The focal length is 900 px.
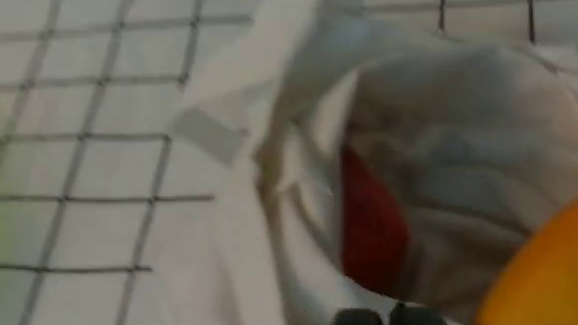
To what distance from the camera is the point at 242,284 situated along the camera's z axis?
1.095 feet

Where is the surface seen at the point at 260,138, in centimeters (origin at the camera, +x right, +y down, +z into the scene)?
(-1.1, -0.9, 35.4)

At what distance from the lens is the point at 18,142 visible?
1.713 feet

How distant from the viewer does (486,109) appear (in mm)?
421

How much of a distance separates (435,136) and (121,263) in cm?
17.2

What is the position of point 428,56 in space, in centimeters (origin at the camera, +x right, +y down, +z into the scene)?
(6.1, -4.7, 39.3)

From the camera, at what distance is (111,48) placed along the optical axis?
54.8cm

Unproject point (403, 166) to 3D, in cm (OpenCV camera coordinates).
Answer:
(5.4, 0.2, 42.3)

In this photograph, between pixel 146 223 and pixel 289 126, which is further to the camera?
pixel 146 223

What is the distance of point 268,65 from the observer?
1.253 feet

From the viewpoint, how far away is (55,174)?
0.505m

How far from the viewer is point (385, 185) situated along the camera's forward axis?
420mm

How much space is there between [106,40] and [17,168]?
96mm

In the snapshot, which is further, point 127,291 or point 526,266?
point 127,291

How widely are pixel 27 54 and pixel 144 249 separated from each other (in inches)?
6.52

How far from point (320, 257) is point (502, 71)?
0.472 feet

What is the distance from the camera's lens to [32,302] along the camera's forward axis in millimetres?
465

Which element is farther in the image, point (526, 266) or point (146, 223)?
point (146, 223)

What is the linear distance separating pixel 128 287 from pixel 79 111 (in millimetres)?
121

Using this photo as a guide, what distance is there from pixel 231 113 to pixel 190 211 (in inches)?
3.56

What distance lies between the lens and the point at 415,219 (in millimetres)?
412
